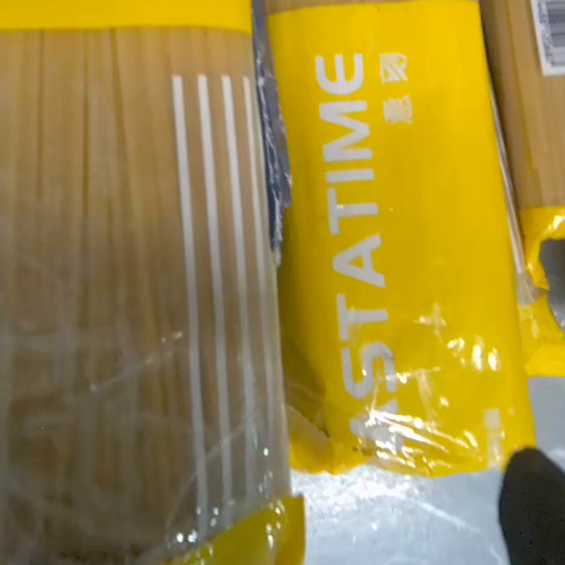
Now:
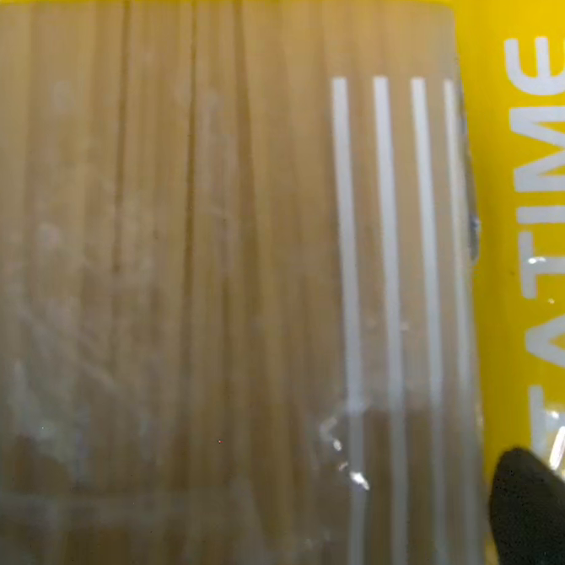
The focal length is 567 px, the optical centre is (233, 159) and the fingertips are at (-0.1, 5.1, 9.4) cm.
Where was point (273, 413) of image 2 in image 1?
[140, 278]
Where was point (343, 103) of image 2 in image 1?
[180, 91]
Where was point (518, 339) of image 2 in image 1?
[328, 262]
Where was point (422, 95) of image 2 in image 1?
[229, 86]
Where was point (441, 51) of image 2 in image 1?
[242, 59]
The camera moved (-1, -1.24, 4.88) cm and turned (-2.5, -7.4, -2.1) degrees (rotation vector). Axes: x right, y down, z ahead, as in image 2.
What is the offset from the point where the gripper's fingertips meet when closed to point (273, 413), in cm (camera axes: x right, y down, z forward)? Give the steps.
Match in image 1: (140, 278)
Lens distortion: small
Corrected for the turn = (140, 278) rotated by (2.5, 7.4, 2.1) degrees = (211, 249)
Disparity in y = 249 − 413 = -164 px
Pixels from centre = 249 − 159 = 90 px
Depth = (focal length × move down − pixels from centre × move ahead) / disparity = (567 × (-1.24) − 90 × 4.88) / (-164) = (-703.08 − 439.2) / (-164) = -1142.28 / (-164) = 7.0 cm
Right of the camera ≈ 0.5 cm
Down from the camera ≈ 2.9 cm
From the fingertips = (right, down, depth) − fingertips = (0.5, 2.9, 7.0) − (-0.1, 5.1, 9.4) = (0.6, -2.2, -2.4) cm
Would closing now pinch that exact spot? no
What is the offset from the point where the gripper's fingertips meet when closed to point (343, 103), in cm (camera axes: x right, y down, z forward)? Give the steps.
Match in image 1: (180, 91)
Lens distortion: small
Corrected for the turn = (180, 91) rotated by (2.5, 7.4, 2.1) degrees = (256, 65)
Disparity in x = 256 − 343 = -87 px
Pixels from centre = 256 − 233 = 23 px
Depth = (focal length × move right − pixels from centre × move ahead) / disparity = (567 × (-1) − 23 × 4.88) / (-87) = (-567 − 112.24) / (-87) = -679.24 / (-87) = 7.8 cm
Right of the camera = (x − centre x) × depth / focal length = (343 − 233) × 7.8 / 567 = 1.5 cm
Down from the camera = (y − centre y) × depth / focal length = (103 − 159) × 7.8 / 567 = -0.8 cm
From the fingertips = (right, down, depth) − fingertips = (1.5, -0.8, 7.8) − (-0.1, 5.1, 9.4) = (1.6, -5.9, -1.6) cm
Would closing now pinch that exact spot? no
